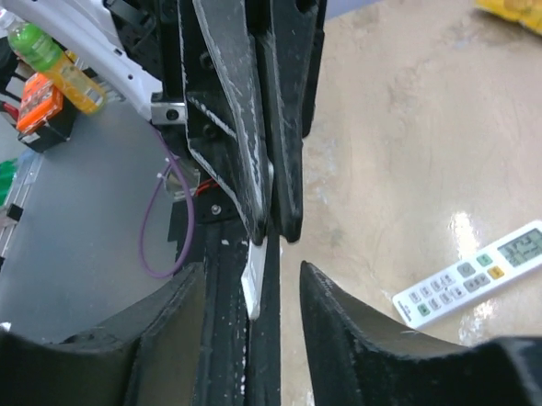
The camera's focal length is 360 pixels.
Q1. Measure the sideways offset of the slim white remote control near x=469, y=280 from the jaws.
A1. 19.4 cm right

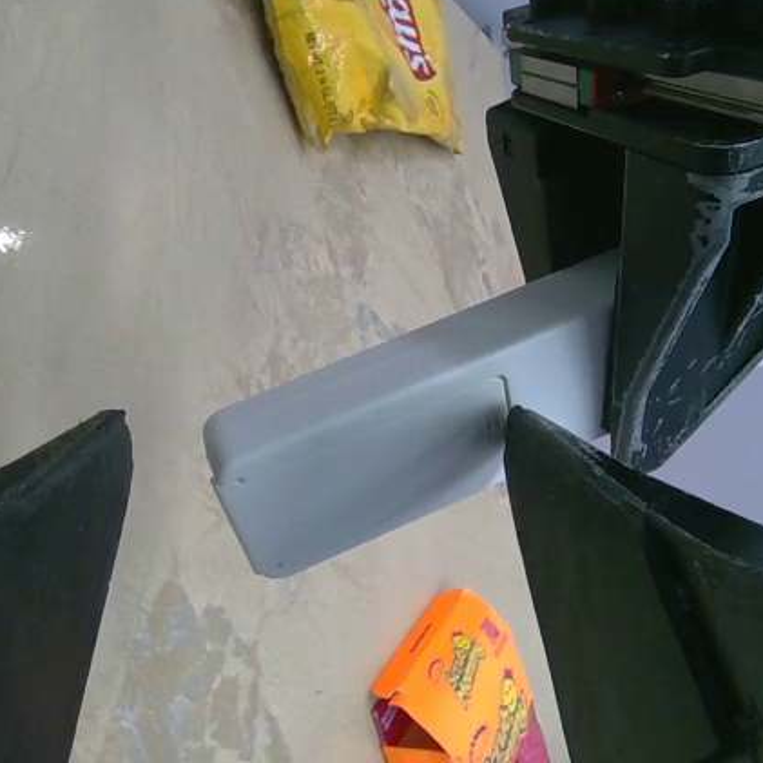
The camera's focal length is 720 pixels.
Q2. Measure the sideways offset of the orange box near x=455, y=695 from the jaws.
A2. 7.3 cm right

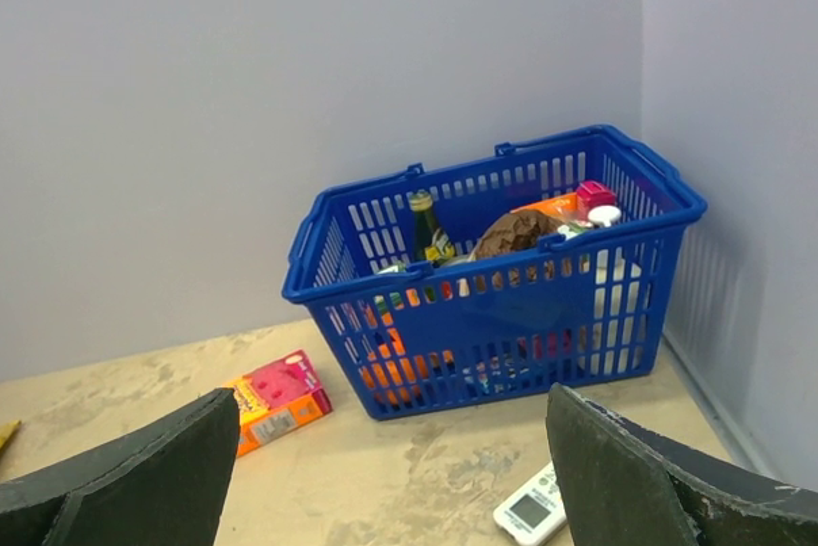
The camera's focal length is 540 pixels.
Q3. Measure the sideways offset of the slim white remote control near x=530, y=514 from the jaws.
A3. 12.0 cm right

